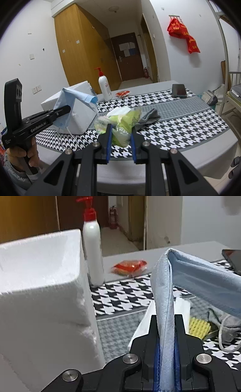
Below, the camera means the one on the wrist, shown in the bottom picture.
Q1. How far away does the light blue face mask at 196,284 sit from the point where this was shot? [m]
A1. 0.113 m.

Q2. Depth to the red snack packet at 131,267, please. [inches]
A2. 18.7 in.

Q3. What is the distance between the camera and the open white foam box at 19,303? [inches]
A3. 5.8 in.

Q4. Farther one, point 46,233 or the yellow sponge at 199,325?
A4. Point 46,233.

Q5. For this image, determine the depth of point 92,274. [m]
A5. 0.442 m.

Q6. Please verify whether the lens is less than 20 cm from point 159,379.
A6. Yes.

